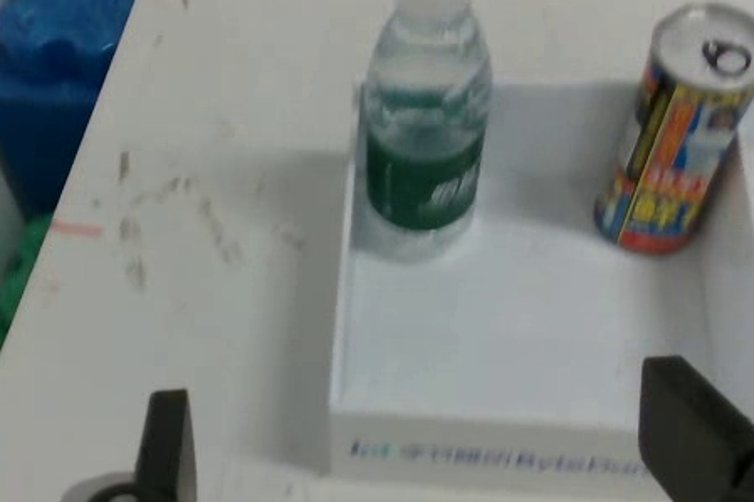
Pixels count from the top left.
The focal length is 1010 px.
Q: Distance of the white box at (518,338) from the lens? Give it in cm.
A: 53.8 cm.
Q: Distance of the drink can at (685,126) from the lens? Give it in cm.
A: 47.4 cm.
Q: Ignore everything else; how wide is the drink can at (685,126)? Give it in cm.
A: 4.7 cm.
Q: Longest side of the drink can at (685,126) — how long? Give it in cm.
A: 13.7 cm.
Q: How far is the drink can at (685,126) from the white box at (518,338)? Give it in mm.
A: 134 mm.
